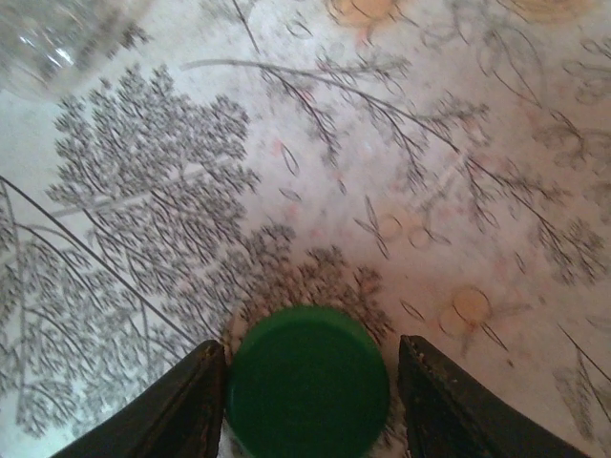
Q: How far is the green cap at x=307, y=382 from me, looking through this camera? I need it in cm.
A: Around 8.8 cm.
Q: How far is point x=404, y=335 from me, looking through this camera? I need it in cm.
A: Around 9.4 cm.
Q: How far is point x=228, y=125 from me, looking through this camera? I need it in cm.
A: Around 10.4 cm.
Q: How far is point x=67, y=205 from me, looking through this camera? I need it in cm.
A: Around 10.2 cm.
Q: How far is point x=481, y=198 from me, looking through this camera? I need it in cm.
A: Around 10.2 cm.
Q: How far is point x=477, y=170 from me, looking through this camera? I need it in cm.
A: Around 10.3 cm.
